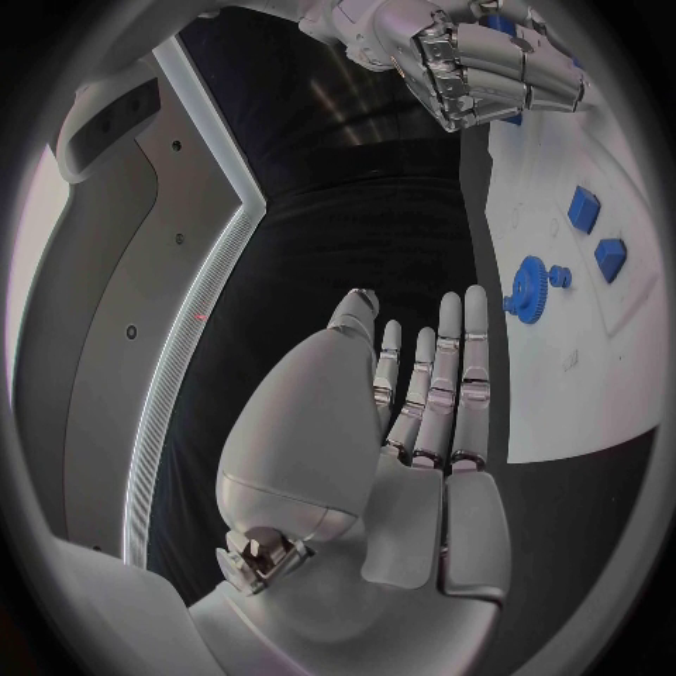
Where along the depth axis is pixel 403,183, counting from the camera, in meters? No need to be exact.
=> Around 0.93m.
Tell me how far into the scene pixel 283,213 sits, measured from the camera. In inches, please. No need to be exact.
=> Around 52in.
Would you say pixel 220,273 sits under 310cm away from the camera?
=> Yes.
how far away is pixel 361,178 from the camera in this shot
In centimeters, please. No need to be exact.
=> Around 110cm.
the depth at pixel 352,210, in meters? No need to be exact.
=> Around 0.99m.
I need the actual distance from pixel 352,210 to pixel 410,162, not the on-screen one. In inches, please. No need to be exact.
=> Around 17in.
